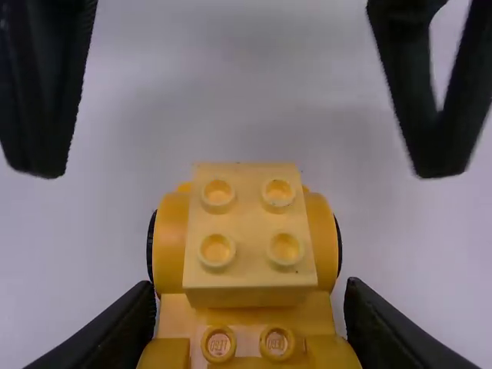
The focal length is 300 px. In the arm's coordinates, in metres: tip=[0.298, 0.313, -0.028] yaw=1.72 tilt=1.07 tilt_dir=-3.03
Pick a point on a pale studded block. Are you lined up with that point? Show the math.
Pale studded block: at (250, 269)
Where the gripper would land, going straight down: (249, 298)
Gap right in the picture ≈ -0.001 m
Gap up in the picture ≈ 0.000 m
Picture right, in the arm's axes = (cos(yaw), sin(yaw)) = (cos(1.72), sin(1.72)) = (-0.149, 0.989)
Picture up, in the arm's axes = (-sin(yaw), cos(yaw)) = (-0.989, -0.149)
Move = gap right × picture right + gap up × picture up = -0.001 × (-0.149, 0.989) + 0.000 × (-0.989, -0.149) = (0.000, -0.001) m
Goal = tip + move = (0.298, 0.313) + (0.000, -0.001) = (0.298, 0.312) m
Distance to move = √(0.000² + (-0.001)²) = 0.001 m
Lined up (within 0.02 m)? 0.001 < 0.02, so yes
